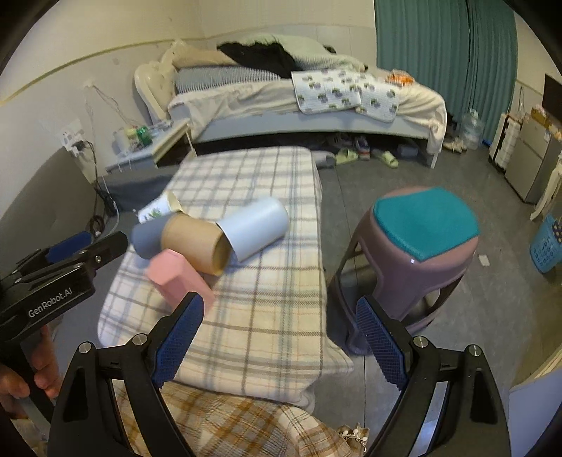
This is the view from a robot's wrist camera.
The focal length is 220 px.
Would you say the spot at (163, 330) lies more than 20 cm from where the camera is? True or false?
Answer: False
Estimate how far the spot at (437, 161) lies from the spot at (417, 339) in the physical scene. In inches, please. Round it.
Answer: Roughly 79 in.
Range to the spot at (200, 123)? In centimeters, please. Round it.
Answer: Approximately 124 cm.
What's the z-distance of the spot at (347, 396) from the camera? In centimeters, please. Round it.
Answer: 56 cm, roughly.
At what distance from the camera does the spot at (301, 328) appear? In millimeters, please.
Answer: It's roughly 260 mm from the lens.
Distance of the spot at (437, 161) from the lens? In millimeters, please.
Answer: Roughly 1432 mm from the viewpoint.
